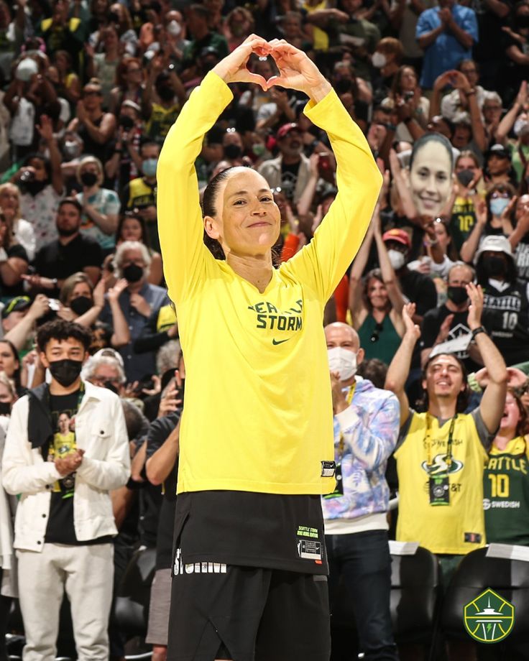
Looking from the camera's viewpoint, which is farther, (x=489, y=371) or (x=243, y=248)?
(x=489, y=371)

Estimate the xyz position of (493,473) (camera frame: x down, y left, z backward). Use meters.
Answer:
(0.75, -1.20, -6.07)

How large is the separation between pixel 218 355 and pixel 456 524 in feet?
10.5

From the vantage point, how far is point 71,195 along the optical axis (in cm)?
1068

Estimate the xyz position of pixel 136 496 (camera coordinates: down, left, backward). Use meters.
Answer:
(0.96, 0.73, -6.67)

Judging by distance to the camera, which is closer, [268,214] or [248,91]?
[268,214]

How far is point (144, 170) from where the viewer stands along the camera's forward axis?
1114 cm

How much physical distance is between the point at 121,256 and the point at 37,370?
229 cm

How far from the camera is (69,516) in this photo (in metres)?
5.57

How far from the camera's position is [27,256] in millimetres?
10023

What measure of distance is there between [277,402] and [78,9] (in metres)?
12.3

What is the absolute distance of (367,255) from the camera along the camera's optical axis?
862 cm

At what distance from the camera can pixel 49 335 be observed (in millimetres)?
5758

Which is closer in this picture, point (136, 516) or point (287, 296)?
point (287, 296)

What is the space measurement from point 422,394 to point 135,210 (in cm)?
428

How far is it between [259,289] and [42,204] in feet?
27.1

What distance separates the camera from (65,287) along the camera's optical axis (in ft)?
28.6

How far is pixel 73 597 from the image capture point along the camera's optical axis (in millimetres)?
5508

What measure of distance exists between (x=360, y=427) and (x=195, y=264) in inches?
98.9

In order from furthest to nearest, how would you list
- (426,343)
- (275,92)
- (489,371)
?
(275,92)
(426,343)
(489,371)

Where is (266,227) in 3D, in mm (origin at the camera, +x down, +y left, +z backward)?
(-277, -5, -3121)

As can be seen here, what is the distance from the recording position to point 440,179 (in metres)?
9.53

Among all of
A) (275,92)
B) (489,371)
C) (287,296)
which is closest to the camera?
(287,296)
